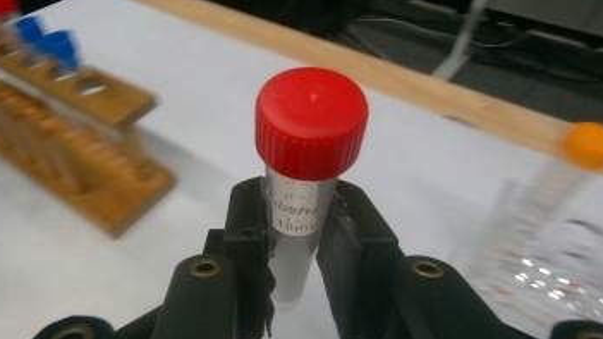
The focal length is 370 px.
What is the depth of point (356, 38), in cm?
174.9
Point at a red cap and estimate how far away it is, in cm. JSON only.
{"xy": [311, 109], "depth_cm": 6.6}
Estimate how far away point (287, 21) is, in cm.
154.9
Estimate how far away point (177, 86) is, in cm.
39.5
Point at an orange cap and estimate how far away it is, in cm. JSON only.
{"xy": [593, 141], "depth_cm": 15.7}
